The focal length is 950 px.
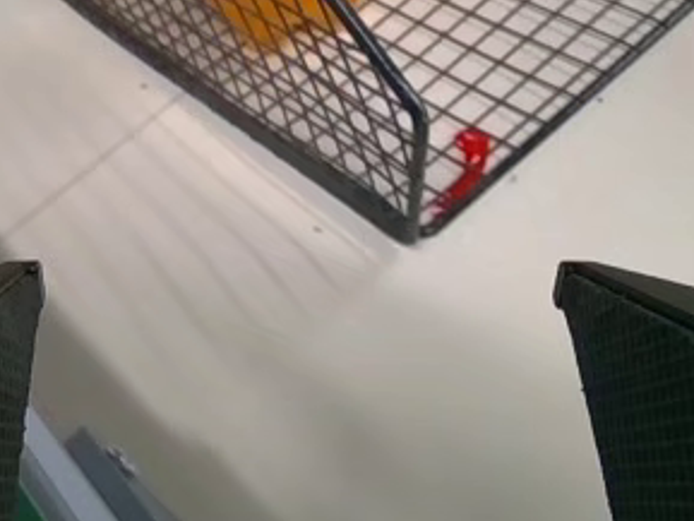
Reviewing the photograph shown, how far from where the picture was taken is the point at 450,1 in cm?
32.8

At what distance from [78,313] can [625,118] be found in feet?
0.565

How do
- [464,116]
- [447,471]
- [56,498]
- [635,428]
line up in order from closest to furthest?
[635,428] < [56,498] < [447,471] < [464,116]

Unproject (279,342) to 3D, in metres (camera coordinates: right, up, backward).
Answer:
(-0.019, -0.023, -0.267)

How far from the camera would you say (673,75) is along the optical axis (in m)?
0.286

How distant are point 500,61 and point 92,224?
142 millimetres

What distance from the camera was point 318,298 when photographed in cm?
27.2

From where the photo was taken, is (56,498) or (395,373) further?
(395,373)

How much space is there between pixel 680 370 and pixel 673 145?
0.201m

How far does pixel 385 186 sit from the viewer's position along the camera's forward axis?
0.949 ft

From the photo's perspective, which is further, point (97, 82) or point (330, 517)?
point (97, 82)

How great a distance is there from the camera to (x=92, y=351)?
282mm

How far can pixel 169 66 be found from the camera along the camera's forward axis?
13.54 inches

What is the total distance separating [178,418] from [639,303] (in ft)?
0.611

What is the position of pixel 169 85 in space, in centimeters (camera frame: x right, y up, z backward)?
(-6.5, 6.4, -34.3)

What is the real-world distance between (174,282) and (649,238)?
5.28 inches

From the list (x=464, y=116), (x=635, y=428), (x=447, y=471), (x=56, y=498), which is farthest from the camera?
(x=464, y=116)

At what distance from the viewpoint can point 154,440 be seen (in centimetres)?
25.9

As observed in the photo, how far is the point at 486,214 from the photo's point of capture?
0.274 m

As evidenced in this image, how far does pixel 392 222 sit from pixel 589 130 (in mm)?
62

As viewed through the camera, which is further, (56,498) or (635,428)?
(56,498)

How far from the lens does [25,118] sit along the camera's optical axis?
0.353 meters

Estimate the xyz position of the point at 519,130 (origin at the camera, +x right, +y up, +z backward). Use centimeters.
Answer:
(5.0, 3.9, -28.9)
